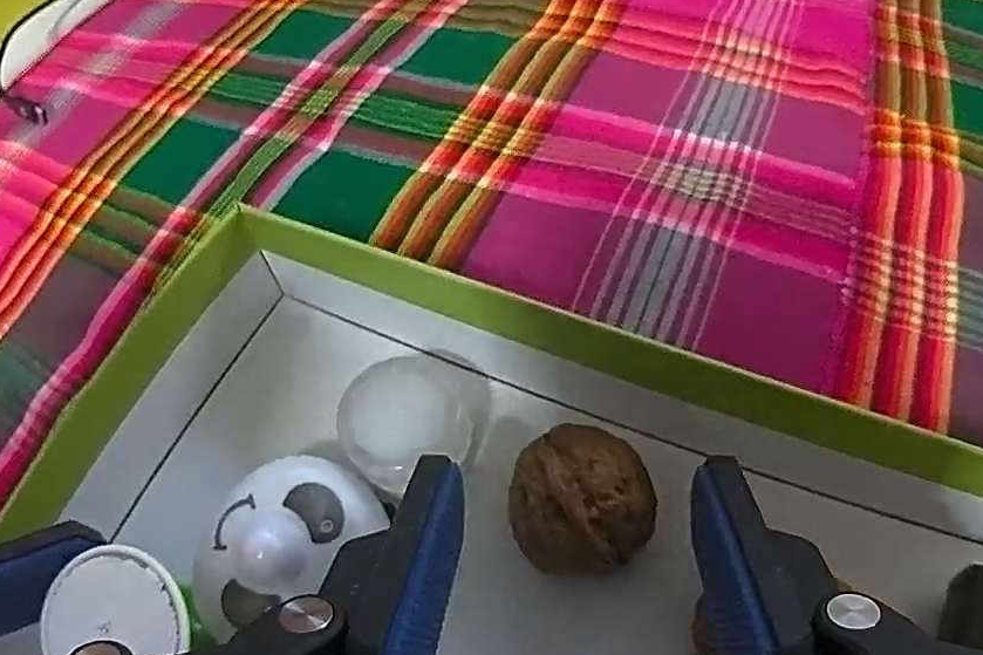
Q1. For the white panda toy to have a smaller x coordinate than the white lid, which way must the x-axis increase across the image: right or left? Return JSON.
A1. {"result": "left"}

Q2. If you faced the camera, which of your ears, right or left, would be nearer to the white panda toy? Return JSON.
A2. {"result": "right"}

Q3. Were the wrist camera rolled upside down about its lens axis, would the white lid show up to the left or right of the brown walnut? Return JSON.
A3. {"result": "right"}

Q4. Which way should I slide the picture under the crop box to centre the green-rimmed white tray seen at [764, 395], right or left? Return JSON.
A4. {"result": "left"}

